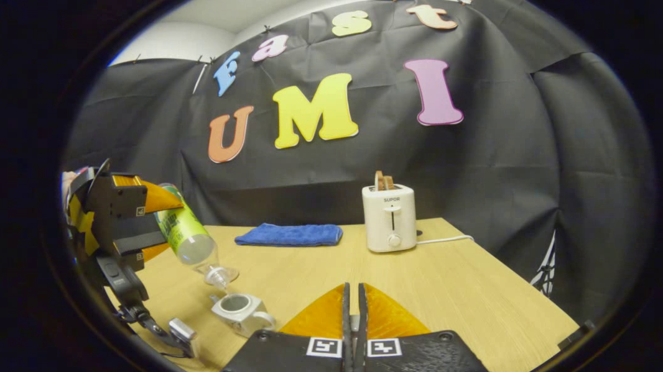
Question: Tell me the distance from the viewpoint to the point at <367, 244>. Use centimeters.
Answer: The camera is 46.6 centimeters from the point at <367, 244>.

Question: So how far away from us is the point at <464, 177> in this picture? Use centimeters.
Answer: Maybe 54.9 centimeters.

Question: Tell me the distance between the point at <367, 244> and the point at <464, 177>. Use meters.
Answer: approx 0.414 meters

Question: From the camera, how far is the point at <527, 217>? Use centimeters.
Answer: I'd say 40.1 centimeters.

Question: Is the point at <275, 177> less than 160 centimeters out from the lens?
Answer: yes

